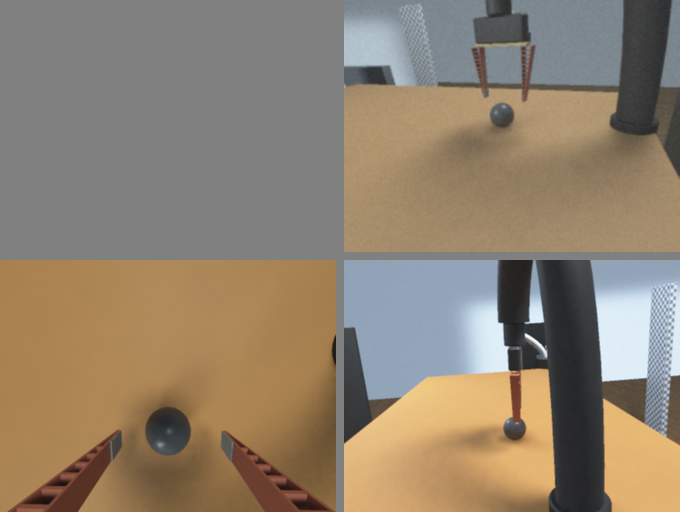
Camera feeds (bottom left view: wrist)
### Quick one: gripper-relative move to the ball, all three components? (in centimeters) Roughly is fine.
That's 0 centimeters to the left, 0 centimeters up and 1 centimeter forward.

